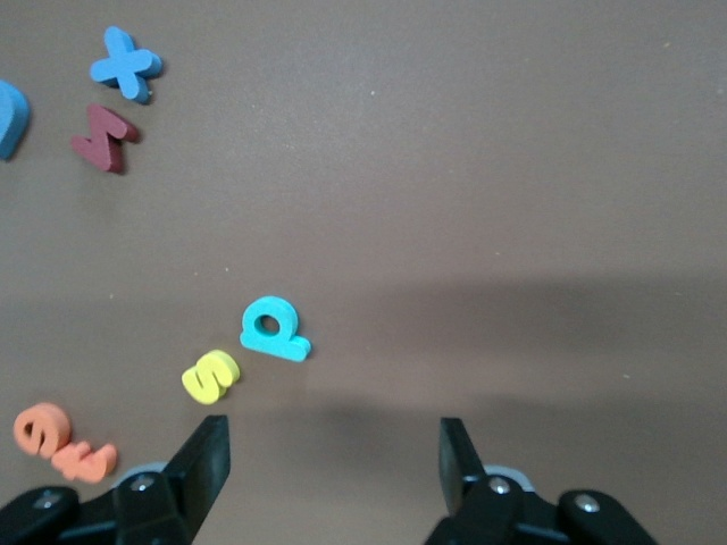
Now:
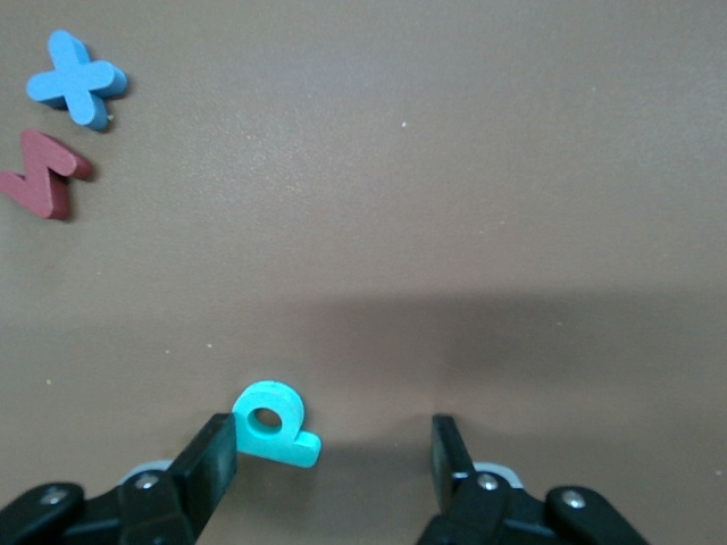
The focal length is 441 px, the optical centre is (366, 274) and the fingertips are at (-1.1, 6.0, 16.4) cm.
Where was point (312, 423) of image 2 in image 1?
[304, 331]
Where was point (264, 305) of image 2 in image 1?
[267, 239]
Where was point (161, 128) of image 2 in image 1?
[188, 100]
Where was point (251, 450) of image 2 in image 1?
[256, 347]
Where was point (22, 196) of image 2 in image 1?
[89, 155]
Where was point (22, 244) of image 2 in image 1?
[89, 191]
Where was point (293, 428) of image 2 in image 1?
[288, 332]
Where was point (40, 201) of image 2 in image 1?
[102, 158]
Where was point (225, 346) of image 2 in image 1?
[239, 270]
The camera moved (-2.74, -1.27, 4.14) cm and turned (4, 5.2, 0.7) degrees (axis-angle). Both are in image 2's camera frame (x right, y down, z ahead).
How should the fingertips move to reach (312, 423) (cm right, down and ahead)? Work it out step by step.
In image 1: (304, 331)
Lens distortion: small
Without the rotation = (304, 331) rotated by (-4, -5.2, -0.7) degrees = (262, 365)
Disparity in y = 365 - 423 = -58 px
Pixels from centre = 365 - 274 = 91 px
Depth = (focal length * move down - pixels from centre * move ahead) / disparity = (441 * (-1.27) - 91 * 4.14) / (-58) = (-560.07 - 376.74) / (-58) = -936.81 / (-58) = 16.2 cm
Right of the camera = (x - centre x) * depth / focal length = (312 - 366) * 16.2 / 441 = -2.0 cm
Down from the camera = (y - centre y) * depth / focal length = (423 - 274) * 16.2 / 441 = 5.5 cm
From the fingertips = (right, down, depth) - fingertips = (-2.0, 5.5, 16.2) - (-1.1, 6.0, 16.4) = (-0.9, -0.5, -0.2) cm
Between the fingers? yes
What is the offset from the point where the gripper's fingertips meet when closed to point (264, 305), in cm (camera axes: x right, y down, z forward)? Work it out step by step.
In image 1: (267, 239)
Lens distortion: small
Without the rotation = (267, 239) rotated by (-4, -5.2, -0.7) degrees = (224, 271)
Disparity in x = 224 - 264 = -40 px
Pixels from centre = 224 - 366 = -142 px
Depth = (focal length * move right - pixels from centre * move ahead) / disparity = (441 * (-2.74) - (-142) * 4.14) / (-40) = (-1208.34 - (-587.88)) / (-40) = -620.46 / (-40) = 15.5 cm
Right of the camera = (x - centre x) * depth / focal length = (264 - 366) * 15.5 / 441 = -3.6 cm
Down from the camera = (y - centre y) * depth / focal length = (305 - 274) * 15.5 / 441 = 1.1 cm
From the fingertips = (right, down, depth) - fingertips = (-3.6, 1.1, 15.5) - (-1.1, 6.0, 16.4) = (-2.5, -4.9, -0.9) cm
Between the fingers? no
